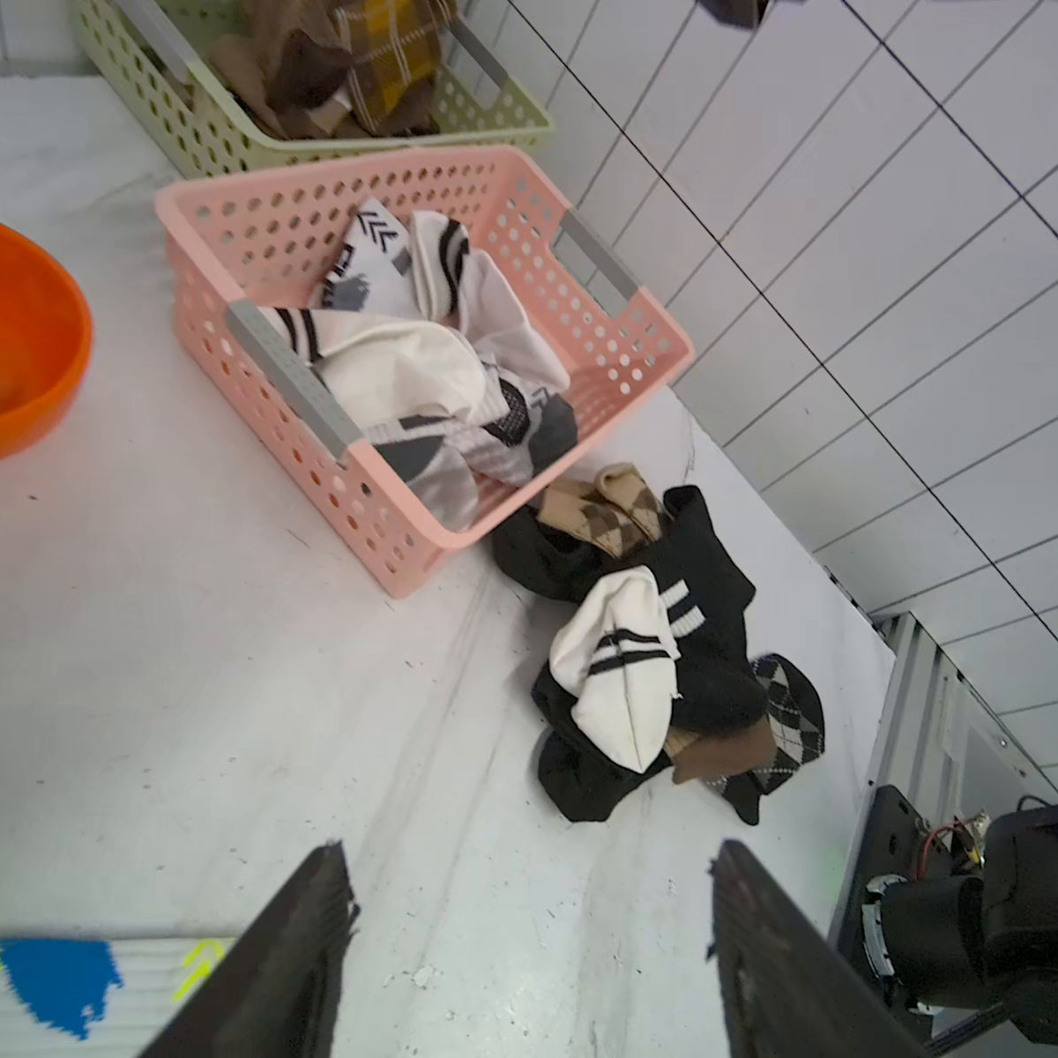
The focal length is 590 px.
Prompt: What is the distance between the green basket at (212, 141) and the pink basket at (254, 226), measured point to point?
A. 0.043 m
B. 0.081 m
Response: B

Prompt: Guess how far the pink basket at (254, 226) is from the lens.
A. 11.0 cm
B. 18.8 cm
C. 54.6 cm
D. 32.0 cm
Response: D

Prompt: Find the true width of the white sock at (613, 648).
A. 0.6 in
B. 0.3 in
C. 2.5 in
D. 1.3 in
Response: C

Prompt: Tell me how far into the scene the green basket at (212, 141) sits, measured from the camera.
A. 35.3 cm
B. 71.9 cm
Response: A

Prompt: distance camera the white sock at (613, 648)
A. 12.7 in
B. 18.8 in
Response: A

